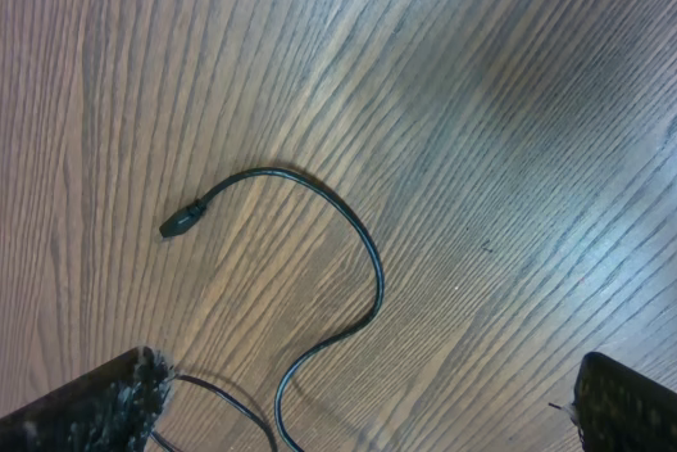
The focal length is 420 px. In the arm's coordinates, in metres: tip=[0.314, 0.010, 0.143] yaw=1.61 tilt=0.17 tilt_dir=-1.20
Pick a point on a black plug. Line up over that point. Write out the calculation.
Black plug: at (187, 216)
Going straight down, the gripper lands at: (422, 153)
Gap right in the image: about -0.153 m
Gap up in the image: about -0.052 m
Image right, in the arm's axes = (cos(yaw), sin(yaw)) = (cos(1.61), sin(1.61)) = (-0.039, 0.999)
Image up, in the arm's axes = (-sin(yaw), cos(yaw)) = (-0.999, -0.039)
Move = gap right * image right + gap up * image up = -0.153 * (-0.039, 0.999) + (-0.052) * (-0.999, -0.039) = (0.058, -0.151) m
New position = tip + move = (0.314, 0.010) + (0.058, -0.151) = (0.372, -0.141) m
Distance to move = sqrt(0.058^2 + (-0.151)^2) = 0.162 m
Already lined up (within 0.02 m)? 0.162 >= 0.02, so no
